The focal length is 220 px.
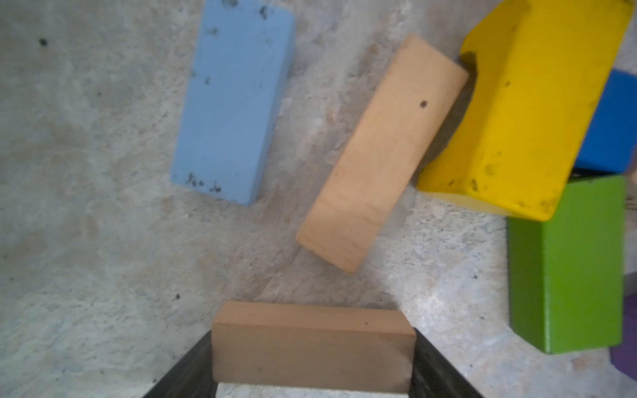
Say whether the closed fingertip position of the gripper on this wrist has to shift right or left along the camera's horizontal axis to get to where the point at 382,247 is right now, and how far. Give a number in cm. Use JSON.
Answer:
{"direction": "right", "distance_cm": 3.3}

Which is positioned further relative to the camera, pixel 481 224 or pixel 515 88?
pixel 481 224

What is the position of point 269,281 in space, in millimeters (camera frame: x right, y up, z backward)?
(-16, -28, -96)

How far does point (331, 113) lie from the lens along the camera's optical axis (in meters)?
0.089

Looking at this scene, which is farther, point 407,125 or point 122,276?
point 122,276

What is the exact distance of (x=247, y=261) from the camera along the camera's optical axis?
0.095 m

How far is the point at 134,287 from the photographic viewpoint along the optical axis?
0.096 m

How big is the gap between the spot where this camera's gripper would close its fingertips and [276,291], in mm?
23

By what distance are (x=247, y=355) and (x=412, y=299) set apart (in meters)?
0.071

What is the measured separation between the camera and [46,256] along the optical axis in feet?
0.310

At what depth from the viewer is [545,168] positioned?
0.206ft

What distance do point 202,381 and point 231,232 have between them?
4.8cm

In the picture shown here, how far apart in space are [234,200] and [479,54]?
0.305 ft

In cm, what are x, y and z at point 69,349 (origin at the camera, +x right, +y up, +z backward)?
(-10.7, -5.7, -9.9)

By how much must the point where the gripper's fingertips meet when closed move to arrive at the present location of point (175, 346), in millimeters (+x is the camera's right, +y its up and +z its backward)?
(-58, -5, -5)

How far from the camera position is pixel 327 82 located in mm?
87

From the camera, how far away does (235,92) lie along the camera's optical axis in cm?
7.3

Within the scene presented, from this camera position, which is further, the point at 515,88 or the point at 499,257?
the point at 499,257

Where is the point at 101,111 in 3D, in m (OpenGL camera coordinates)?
(-0.081, 0.038, -0.088)

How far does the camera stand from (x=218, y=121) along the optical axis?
74 mm

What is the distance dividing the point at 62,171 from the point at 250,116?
0.274ft

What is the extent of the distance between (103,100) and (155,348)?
3.92 inches

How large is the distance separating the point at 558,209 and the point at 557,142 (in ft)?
0.095

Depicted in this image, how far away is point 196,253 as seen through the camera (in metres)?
0.095
